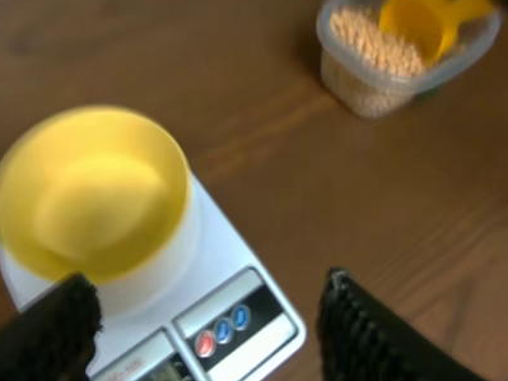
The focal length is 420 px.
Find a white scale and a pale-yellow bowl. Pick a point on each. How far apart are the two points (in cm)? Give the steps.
White scale: pixel (217, 329), depth ≈ 27.1 cm
Pale-yellow bowl: pixel (89, 189), depth ≈ 29.3 cm
Difference across the image ≈ 12.7 cm
Depth difference = 29.3 - 27.1 = 2.2 cm
Distance = √(difference across the image² + depth difference²) = √(12.7² + 2.2²) = 12.9 cm
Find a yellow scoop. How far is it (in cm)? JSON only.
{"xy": [424, 17], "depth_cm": 34.7}
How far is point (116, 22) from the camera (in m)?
0.447
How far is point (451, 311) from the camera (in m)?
0.303
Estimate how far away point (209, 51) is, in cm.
42.9
